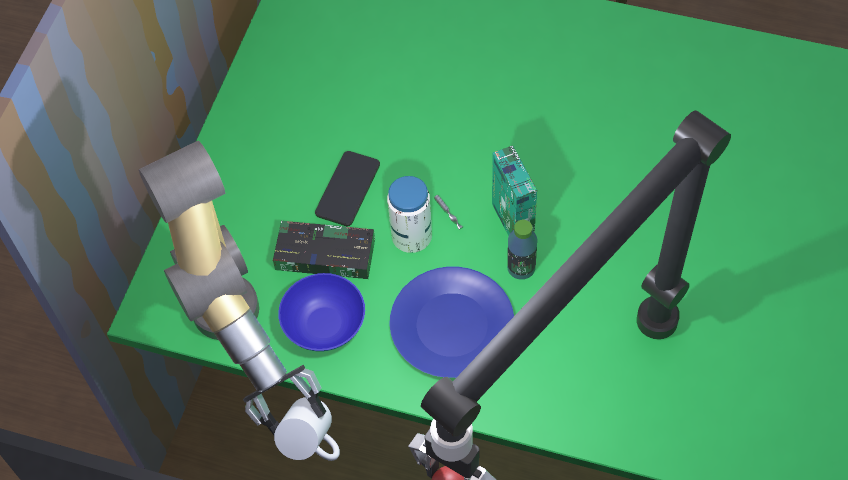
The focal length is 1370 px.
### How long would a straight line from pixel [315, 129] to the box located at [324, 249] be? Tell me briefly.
Close to 0.28 meters.

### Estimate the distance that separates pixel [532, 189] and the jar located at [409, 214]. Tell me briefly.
I'd say 0.21 meters.

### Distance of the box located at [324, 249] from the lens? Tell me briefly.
Its depth is about 2.39 meters.

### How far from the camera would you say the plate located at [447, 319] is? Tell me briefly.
Its depth is about 2.35 meters.

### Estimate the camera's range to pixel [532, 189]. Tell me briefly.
It's 2.28 meters away.

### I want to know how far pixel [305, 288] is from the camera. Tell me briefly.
Somewhere near 2.36 meters.

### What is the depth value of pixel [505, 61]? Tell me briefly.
It's about 2.63 meters away.

